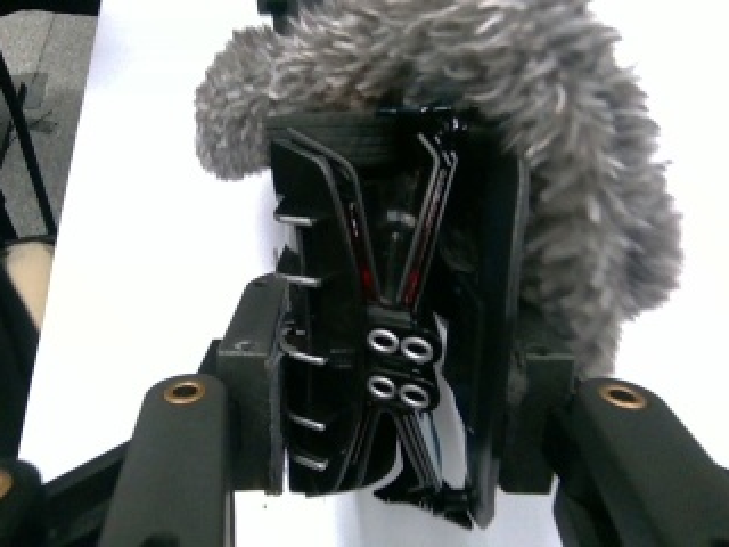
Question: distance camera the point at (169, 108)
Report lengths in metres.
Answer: It's roughly 0.252 m from the lens.

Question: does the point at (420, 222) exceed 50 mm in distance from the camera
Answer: yes

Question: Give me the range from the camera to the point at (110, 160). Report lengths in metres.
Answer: It's about 0.231 m away.

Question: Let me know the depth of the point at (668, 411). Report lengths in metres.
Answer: Its depth is about 0.068 m.

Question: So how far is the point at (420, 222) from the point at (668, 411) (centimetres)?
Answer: About 4.2 cm apart.

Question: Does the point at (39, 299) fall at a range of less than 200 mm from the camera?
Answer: no

